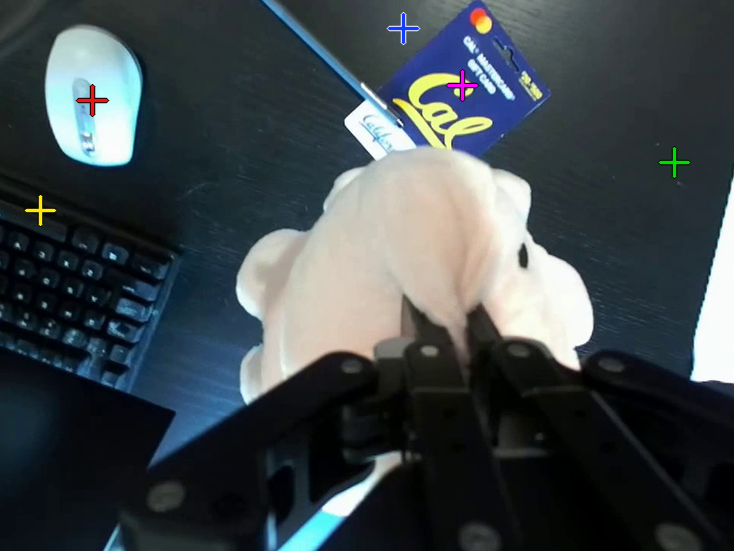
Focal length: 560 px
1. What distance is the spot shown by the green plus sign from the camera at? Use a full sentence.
Relative to the camera, the spot shown by the green plus sign sits at a depth of 46.8 centimetres.
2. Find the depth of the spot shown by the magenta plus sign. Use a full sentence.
From the viewpoint of this photo, the spot shown by the magenta plus sign is 43.5 centimetres away.
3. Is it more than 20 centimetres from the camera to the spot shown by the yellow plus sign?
yes
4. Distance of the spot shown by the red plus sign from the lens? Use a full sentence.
The range from the camera to the spot shown by the red plus sign is 39.5 centimetres.
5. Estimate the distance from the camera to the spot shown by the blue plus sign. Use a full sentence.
The spot shown by the blue plus sign appears at a camera distance of 42.2 centimetres.
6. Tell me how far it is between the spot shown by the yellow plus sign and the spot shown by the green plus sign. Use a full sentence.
The segment joining the spot shown by the yellow plus sign and the spot shown by the green plus sign has a length of 50.2 centimetres.
